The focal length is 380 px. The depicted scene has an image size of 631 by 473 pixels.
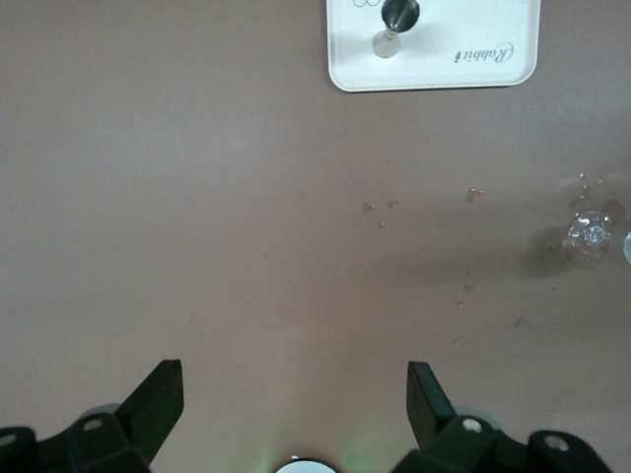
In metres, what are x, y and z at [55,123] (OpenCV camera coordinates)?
(-0.416, -0.185, 0.599)

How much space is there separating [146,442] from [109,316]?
62.2 cm

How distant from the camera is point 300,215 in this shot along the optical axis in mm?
620

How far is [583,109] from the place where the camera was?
0.58m

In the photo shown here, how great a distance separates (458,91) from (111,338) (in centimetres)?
70.7

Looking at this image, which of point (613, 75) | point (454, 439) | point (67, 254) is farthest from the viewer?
point (67, 254)

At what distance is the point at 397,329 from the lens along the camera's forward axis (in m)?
0.65

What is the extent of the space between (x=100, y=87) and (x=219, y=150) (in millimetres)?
206

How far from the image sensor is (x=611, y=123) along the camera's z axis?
1.917ft

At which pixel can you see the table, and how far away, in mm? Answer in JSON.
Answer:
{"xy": [293, 394], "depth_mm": 680}

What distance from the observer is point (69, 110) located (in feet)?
1.95

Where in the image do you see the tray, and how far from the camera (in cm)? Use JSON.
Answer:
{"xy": [463, 30], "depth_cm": 56.2}

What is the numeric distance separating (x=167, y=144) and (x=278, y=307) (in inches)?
12.64

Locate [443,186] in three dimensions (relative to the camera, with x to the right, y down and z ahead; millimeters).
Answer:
(198, -86, 607)

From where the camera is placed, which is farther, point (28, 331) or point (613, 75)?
point (28, 331)

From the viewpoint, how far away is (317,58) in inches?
22.63

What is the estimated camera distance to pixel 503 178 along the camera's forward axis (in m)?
0.60

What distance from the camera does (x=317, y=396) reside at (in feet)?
2.23

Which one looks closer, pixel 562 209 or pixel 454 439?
pixel 454 439
